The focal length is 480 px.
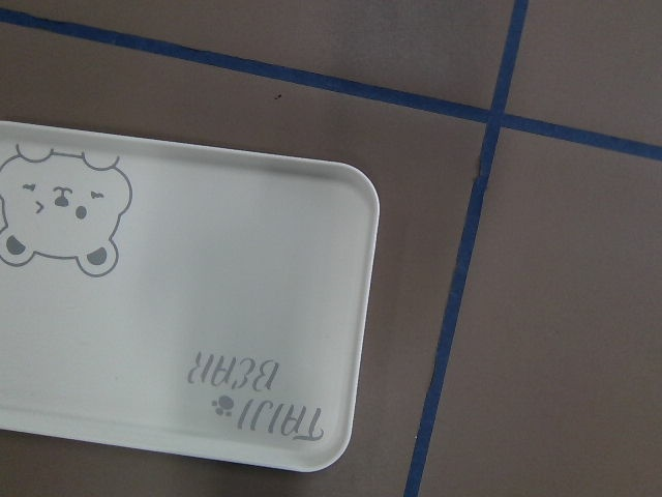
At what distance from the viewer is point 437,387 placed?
35.3cm

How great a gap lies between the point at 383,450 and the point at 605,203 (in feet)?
0.803

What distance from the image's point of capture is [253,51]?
35.3 centimetres

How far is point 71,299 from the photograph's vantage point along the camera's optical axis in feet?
1.169

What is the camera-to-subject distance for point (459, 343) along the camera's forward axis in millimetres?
353

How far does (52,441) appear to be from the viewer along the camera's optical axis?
35.7 centimetres

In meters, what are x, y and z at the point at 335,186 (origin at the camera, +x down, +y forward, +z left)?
(-0.044, 0.351, -0.002)

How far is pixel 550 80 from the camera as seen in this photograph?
350 mm

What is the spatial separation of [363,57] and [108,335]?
28.0cm

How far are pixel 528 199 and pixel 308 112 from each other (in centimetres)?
17.3

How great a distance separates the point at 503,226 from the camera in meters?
0.351

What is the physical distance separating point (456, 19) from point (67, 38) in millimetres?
289

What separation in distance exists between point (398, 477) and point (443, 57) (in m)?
0.312

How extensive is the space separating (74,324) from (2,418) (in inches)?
3.47

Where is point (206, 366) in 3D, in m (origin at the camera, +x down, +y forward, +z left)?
(0.088, 0.355, 0.093)

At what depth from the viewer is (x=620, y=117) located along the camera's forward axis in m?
0.350

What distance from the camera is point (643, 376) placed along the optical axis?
0.351 meters

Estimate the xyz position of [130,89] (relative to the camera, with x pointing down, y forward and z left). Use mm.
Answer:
(-117, 355, 149)
